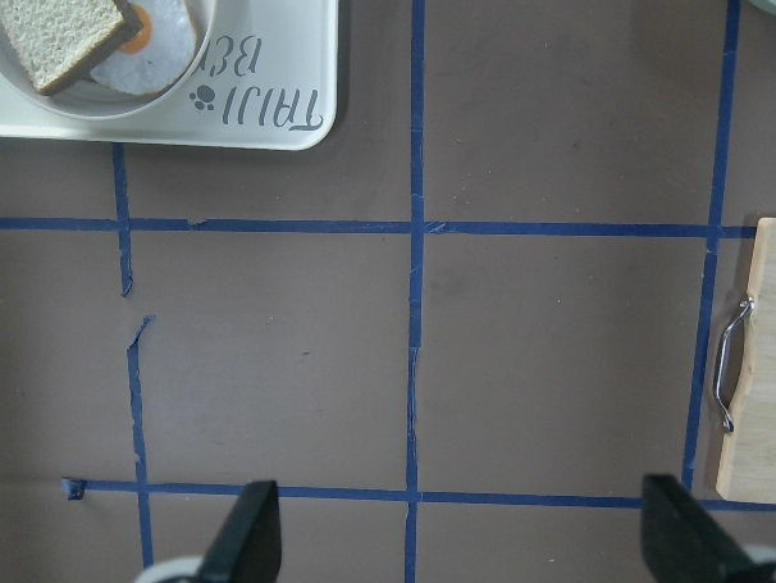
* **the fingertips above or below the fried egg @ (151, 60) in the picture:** below
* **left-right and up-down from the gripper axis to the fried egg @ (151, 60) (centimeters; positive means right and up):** -21.4, 18.9
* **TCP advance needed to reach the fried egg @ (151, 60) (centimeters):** 32.0
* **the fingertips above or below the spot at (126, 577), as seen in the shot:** above
